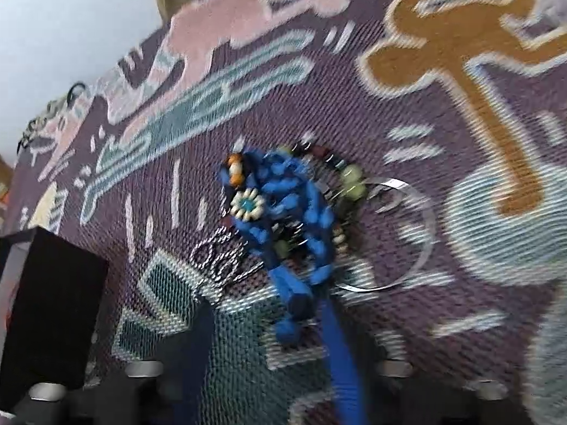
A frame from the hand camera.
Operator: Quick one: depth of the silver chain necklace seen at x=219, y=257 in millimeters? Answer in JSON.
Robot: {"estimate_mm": 169}
